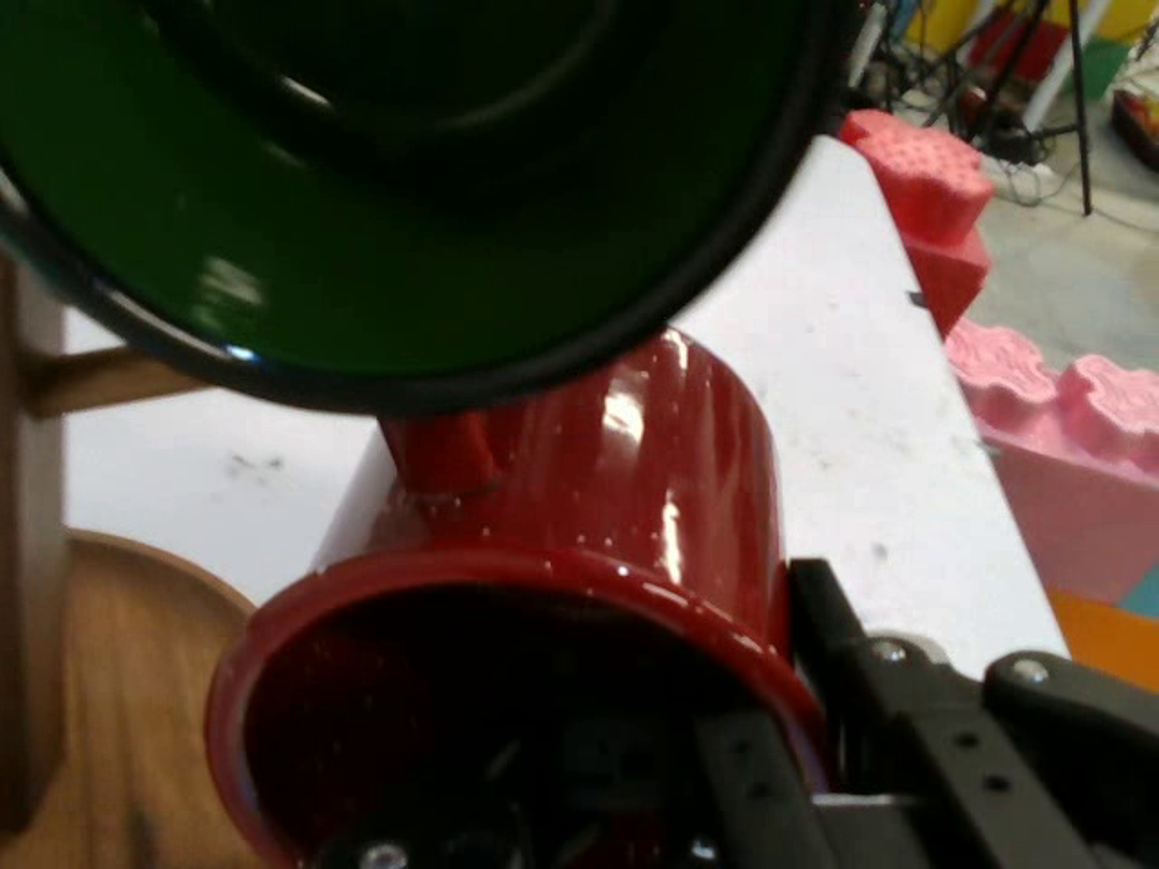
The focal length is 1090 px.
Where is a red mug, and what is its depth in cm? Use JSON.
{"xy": [576, 533], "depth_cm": 13.2}
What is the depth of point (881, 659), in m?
0.136
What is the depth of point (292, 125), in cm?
13.9
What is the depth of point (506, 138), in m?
0.146
